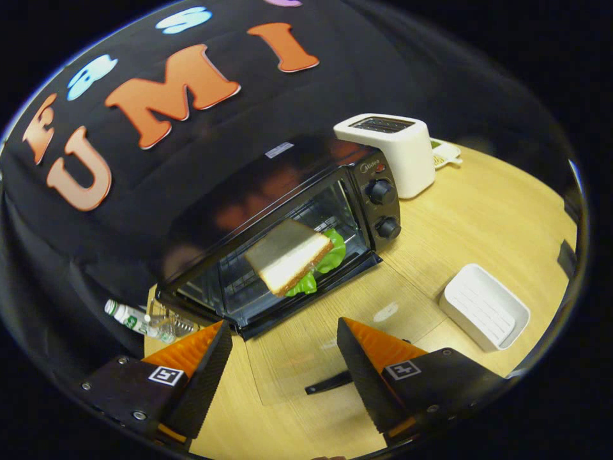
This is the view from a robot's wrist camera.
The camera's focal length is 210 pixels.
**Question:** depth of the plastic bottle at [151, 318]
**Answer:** 28.3cm.

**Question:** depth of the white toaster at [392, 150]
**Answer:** 32.0cm.

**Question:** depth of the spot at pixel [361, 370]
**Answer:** 8.6cm.

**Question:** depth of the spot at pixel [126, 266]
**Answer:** 57.7cm.

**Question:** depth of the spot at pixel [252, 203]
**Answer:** 23.3cm.

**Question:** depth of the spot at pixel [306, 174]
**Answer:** 23.5cm.

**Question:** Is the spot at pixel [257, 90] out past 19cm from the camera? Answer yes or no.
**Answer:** Yes.

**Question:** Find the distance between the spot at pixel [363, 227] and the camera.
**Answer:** 27.5cm.

